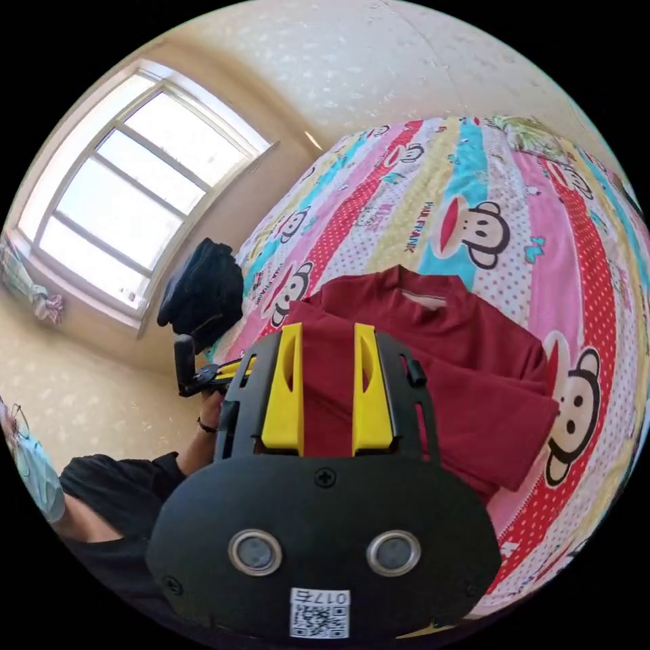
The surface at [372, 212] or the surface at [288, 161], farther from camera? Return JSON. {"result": "surface at [288, 161]"}
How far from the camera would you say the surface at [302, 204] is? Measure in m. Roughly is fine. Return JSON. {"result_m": 0.81}
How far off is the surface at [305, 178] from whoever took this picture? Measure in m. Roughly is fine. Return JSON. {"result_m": 0.98}
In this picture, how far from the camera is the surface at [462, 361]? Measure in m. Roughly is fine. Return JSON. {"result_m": 0.25}
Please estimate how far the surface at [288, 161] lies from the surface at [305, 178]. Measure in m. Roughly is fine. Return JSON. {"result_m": 0.62}
